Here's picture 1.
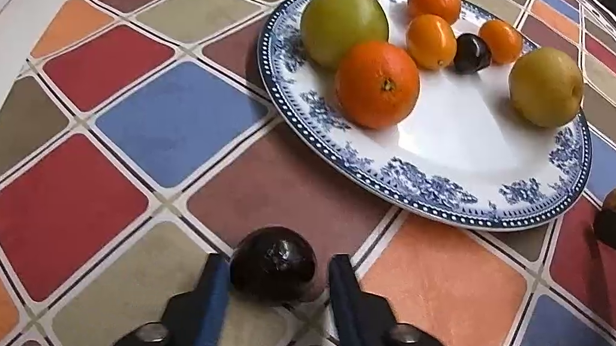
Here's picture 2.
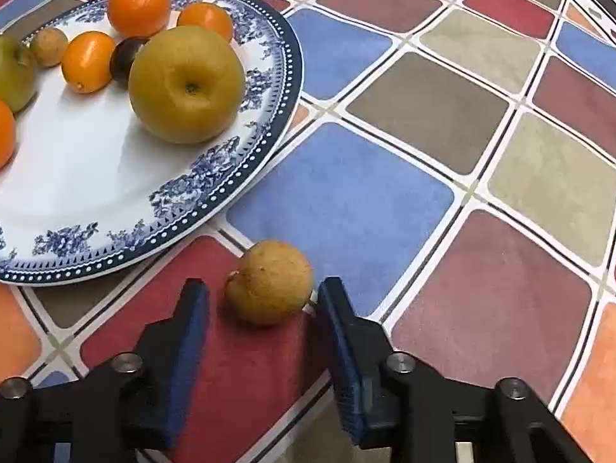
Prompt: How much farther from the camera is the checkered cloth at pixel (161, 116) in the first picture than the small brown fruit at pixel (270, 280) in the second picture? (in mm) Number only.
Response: 69

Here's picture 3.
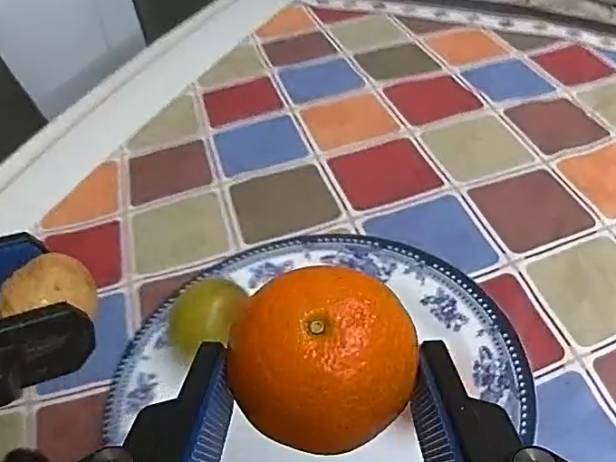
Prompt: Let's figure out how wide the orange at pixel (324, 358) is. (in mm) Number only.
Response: 38

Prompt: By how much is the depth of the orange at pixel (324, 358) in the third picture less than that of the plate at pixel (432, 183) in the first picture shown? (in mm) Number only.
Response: 47

